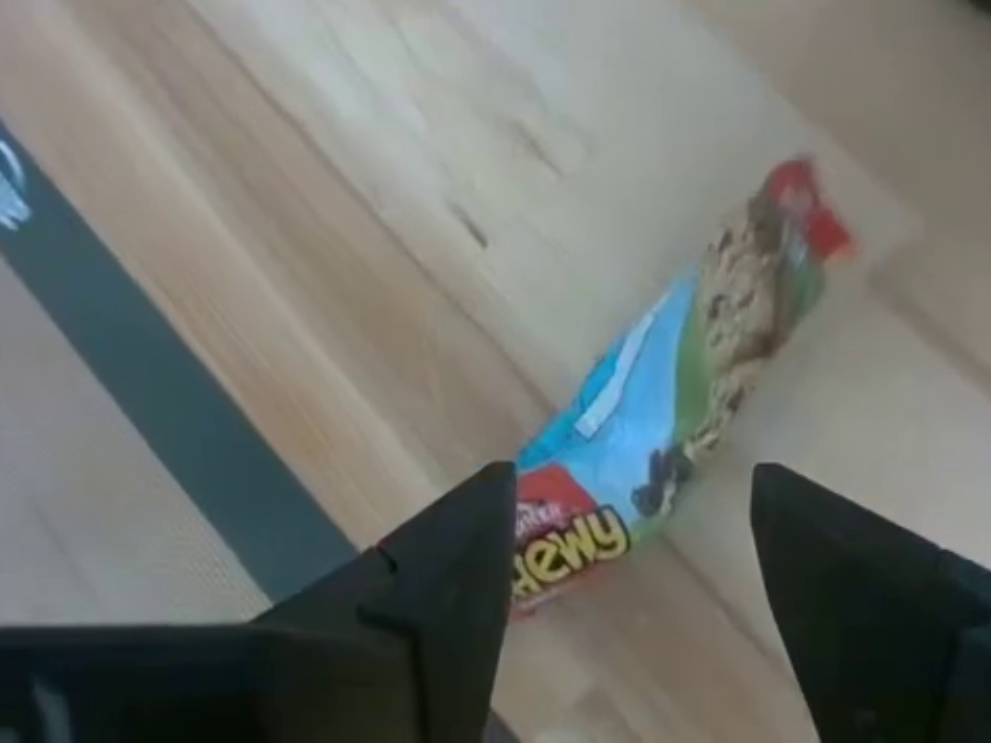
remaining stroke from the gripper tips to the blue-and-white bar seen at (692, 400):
1.5 inches
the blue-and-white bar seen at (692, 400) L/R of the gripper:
right
